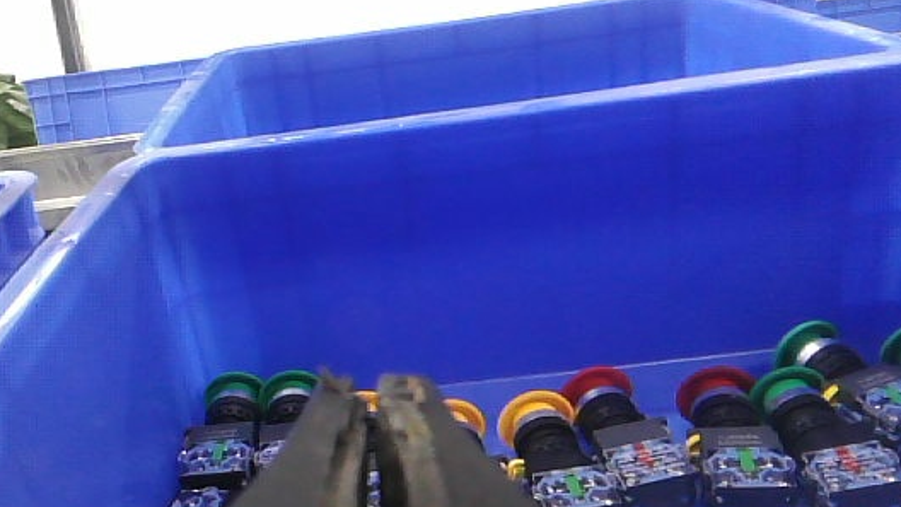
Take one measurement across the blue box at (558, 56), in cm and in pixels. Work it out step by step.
Real span ≈ 42.4 cm
Edges: (164, 108), (821, 23)
Apparent span = √((821 − 164)² + (108 − 23)²) = 662 px
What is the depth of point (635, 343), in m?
0.477
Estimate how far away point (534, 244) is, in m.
0.452
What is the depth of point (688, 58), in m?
0.723
